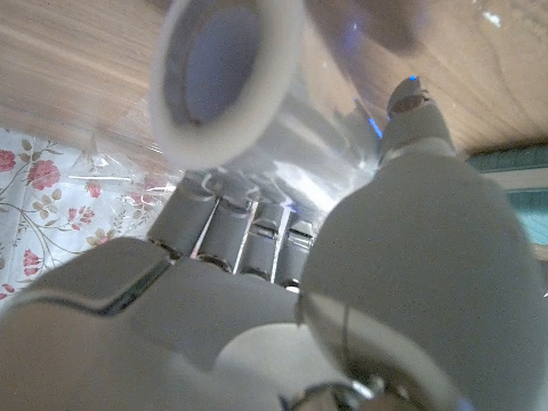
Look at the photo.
Of the two, pixel 128,33 and pixel 530,23, the farther is pixel 128,33.
From the viewpoint of this photo, pixel 516,129 is 17 centimeters away.
Of the two, pixel 22,150 and pixel 96,34, the one nearest the camera is pixel 96,34.
